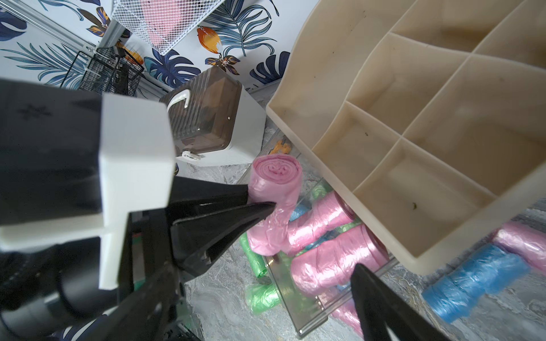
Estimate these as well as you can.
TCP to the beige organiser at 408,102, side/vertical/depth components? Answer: Right: 4.8 inches; up: 2.4 inches; forward: 4.2 inches.
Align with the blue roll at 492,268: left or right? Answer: Right.
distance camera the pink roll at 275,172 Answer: 6.9 inches.
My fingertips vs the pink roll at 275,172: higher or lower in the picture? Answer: Lower.
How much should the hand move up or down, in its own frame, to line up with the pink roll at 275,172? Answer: Up: 0.2 inches.
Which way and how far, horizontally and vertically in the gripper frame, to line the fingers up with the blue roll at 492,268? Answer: Right: 10.8 inches; down: 4.7 inches.
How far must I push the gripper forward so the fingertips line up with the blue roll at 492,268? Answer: 3.8 inches.
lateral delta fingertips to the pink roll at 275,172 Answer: Right: 0.3 inches.
